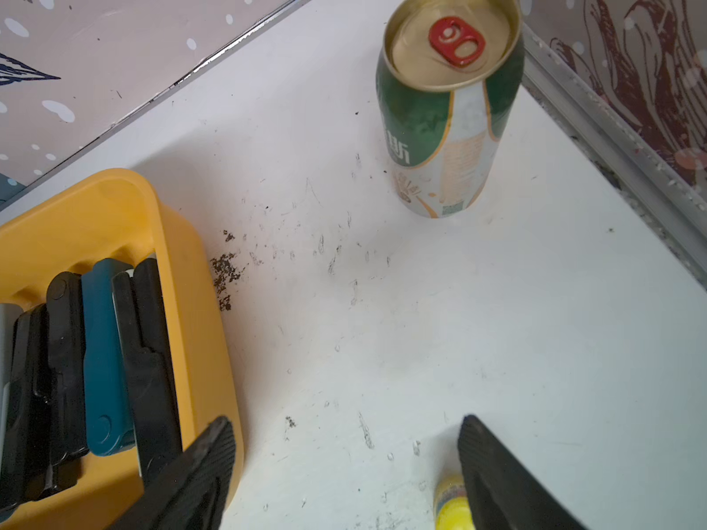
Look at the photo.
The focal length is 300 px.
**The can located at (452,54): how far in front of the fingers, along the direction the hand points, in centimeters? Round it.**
Approx. 8 centimeters

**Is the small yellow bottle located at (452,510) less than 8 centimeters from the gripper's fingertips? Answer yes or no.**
No

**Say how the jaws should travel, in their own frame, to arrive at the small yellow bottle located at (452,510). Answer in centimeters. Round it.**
Right: 5 centimeters, down: 8 centimeters, forward: 2 centimeters

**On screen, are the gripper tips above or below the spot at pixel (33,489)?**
Above

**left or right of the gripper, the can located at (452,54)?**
Right

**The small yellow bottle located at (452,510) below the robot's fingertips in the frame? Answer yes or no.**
Yes

